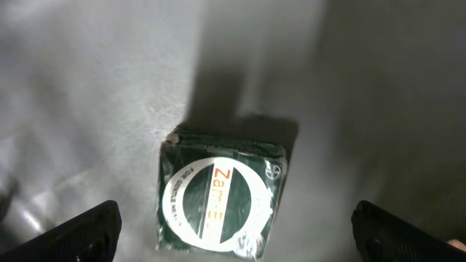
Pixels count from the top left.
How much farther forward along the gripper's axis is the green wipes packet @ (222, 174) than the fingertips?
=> around 2.3 centimeters
